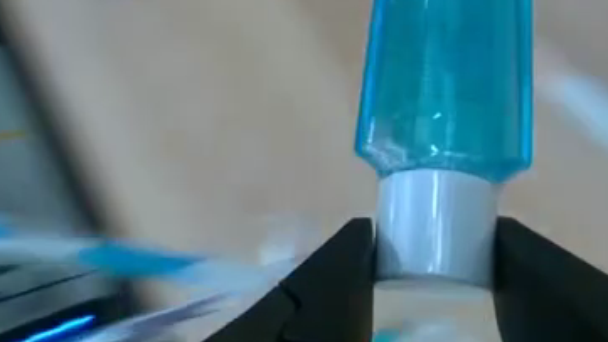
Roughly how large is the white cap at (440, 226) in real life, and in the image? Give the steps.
Actual size ≈ 2.0 cm
Opposite edges: (376, 221), (492, 231)
Size in the image = √((492 − 376)² + (231 − 221)²) = 116 px
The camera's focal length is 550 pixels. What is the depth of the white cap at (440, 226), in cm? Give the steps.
Depth = focal length × actual size / size in the image = 550 × 2.0 / 116 = 9.5 cm
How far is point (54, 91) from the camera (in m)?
0.504
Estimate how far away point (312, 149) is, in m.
0.318
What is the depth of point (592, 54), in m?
0.217
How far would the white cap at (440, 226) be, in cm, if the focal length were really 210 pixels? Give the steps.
Depth = focal length × actual size / size in the image = 210 × 2.0 / 116 = 3.6 cm
